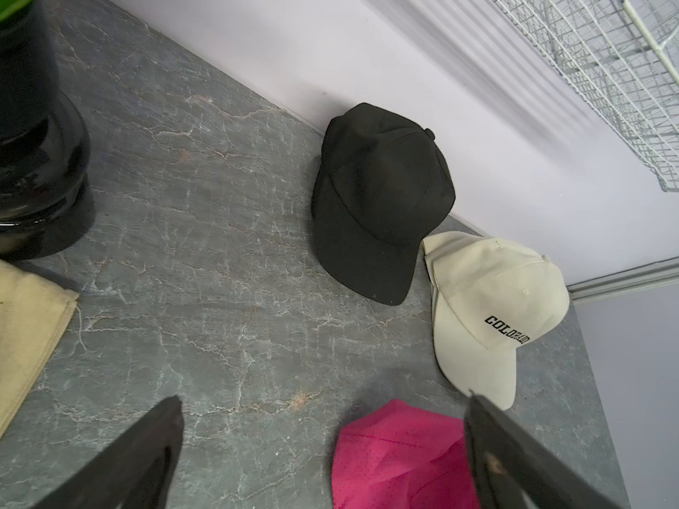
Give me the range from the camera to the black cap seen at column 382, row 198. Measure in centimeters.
34.6cm, roughly.
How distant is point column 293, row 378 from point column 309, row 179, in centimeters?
About 25.1cm.
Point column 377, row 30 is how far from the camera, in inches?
It's 14.8in away.
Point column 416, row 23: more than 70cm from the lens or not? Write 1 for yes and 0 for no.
0
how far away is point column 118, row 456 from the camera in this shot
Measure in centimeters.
That's 6.5cm.
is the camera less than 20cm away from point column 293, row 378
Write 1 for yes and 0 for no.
0
